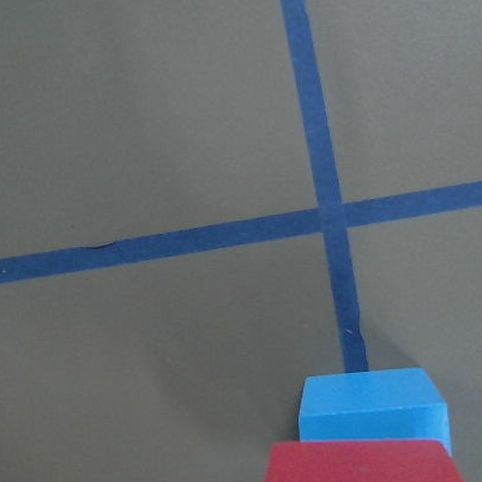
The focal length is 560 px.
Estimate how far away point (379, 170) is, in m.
0.227
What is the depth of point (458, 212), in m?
0.227
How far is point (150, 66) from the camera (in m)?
0.228
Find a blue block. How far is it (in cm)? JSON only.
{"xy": [383, 404], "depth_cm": 18.6}
